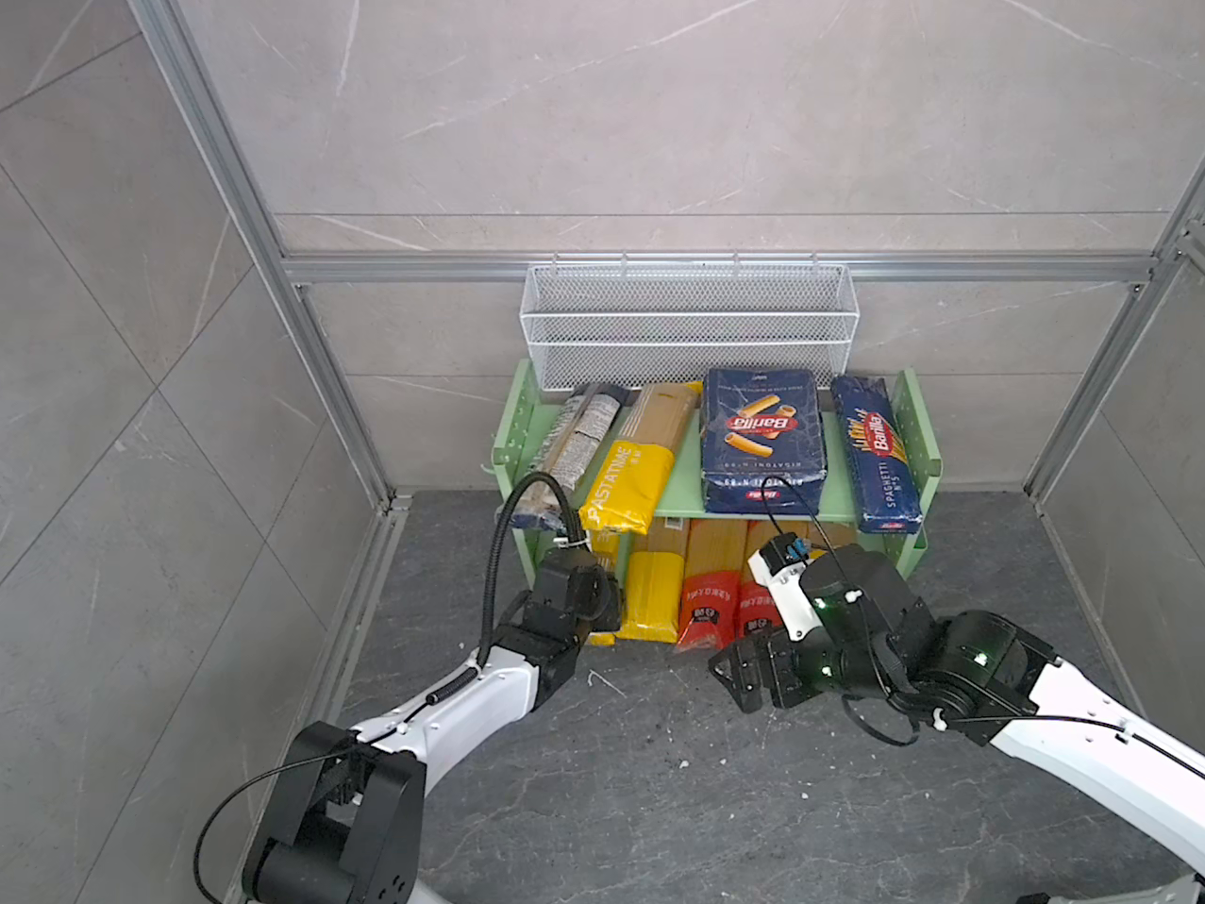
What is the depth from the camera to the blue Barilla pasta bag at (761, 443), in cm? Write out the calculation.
Physical span ~ 14.7 cm
Edge pixels: (698, 443), (824, 443)
Span in pixels = 824 - 698 = 126 px
Focal length ~ 690 px
Distance = focal length * physical span / span in pixels = 690 * 14.7 / 126 = 80.5 cm
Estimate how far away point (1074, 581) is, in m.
1.172
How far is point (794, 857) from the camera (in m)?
0.839
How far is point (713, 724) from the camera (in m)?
0.950
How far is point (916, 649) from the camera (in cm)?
50.8
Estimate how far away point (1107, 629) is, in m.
1.101
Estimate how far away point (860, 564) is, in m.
0.505
